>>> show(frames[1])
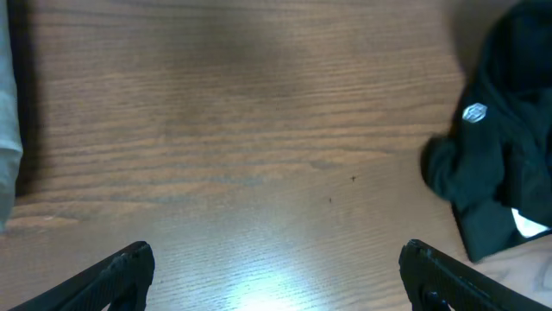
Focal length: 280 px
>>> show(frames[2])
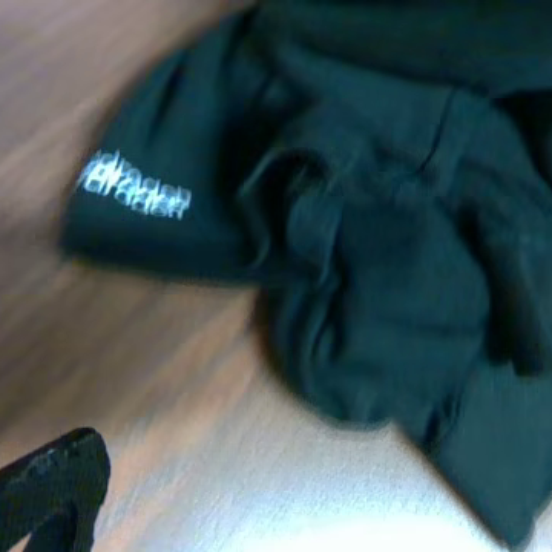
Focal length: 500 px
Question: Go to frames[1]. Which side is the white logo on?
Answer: right

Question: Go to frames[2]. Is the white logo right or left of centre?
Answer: left

